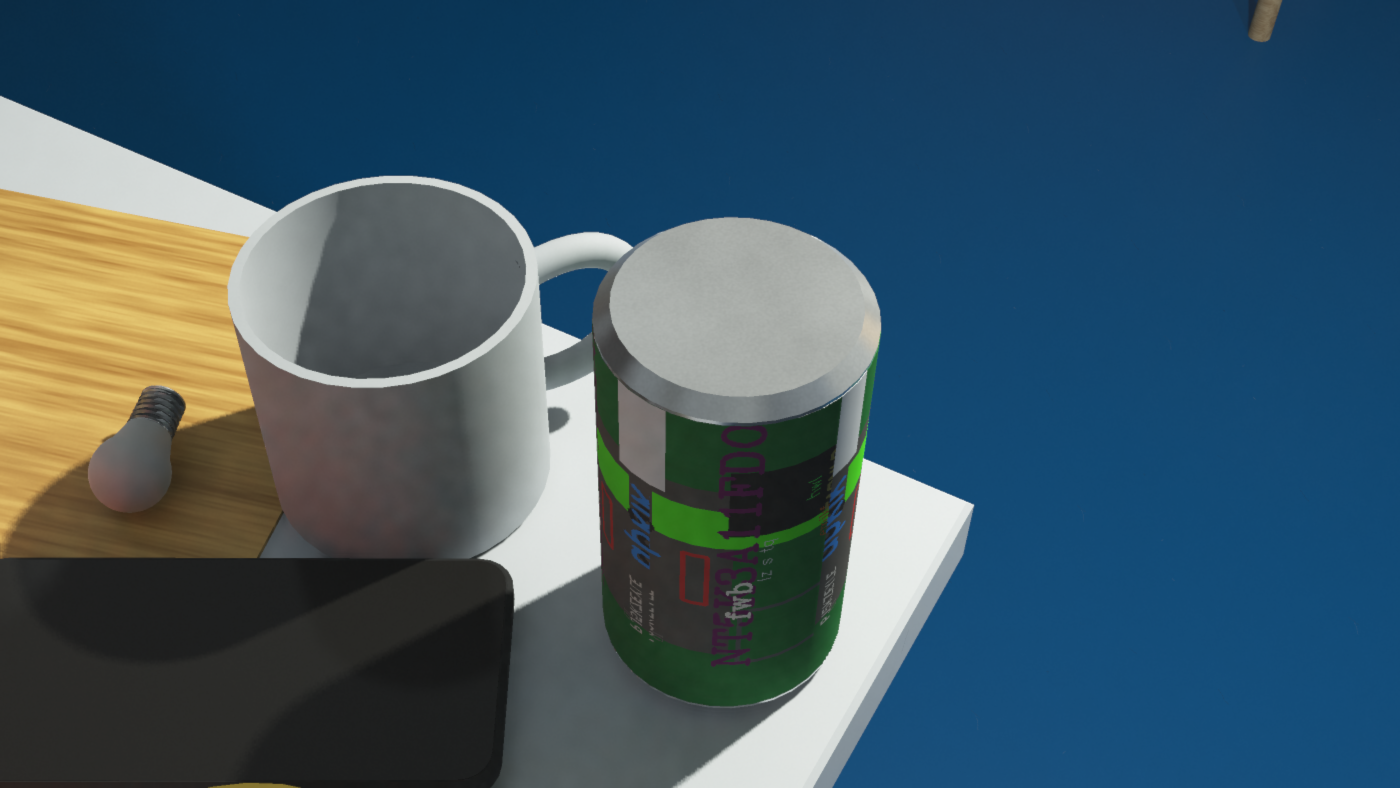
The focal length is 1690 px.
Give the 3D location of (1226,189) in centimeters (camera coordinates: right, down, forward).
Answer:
(60.1, -23.3, 193.2)

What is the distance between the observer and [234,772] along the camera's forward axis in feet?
1.399

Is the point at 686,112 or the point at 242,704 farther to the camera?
the point at 686,112

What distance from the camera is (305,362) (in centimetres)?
50.4

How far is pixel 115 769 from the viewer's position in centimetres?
42.6

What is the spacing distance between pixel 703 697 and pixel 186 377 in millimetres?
200

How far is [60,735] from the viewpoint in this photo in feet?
1.419

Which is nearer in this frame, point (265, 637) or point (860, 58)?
point (265, 637)

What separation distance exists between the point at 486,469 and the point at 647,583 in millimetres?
68

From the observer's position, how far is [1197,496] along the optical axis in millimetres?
1624

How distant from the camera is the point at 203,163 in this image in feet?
6.321

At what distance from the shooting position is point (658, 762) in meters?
0.442

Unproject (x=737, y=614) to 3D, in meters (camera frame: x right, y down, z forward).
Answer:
(0.009, 0.054, 0.417)

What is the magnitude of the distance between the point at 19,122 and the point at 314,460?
0.248 metres

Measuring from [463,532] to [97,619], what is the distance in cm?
10.0

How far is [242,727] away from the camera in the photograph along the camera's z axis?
435mm
